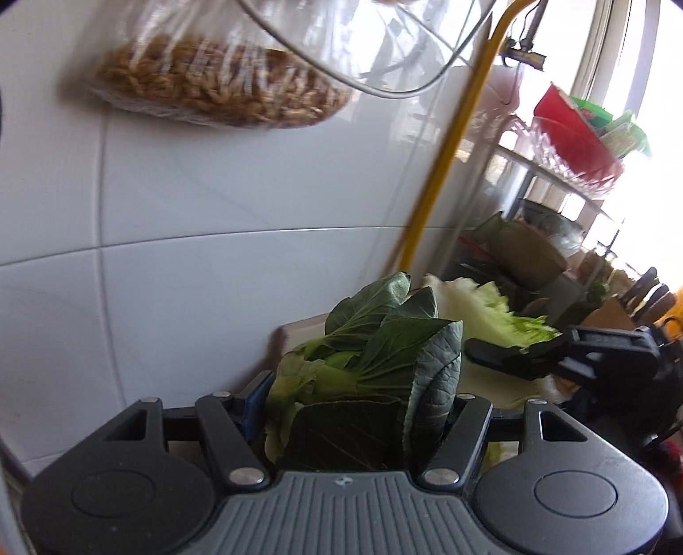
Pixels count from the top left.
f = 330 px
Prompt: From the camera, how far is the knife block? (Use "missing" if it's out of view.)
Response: 480 millimeters

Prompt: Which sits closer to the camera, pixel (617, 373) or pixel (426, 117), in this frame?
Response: pixel (617, 373)

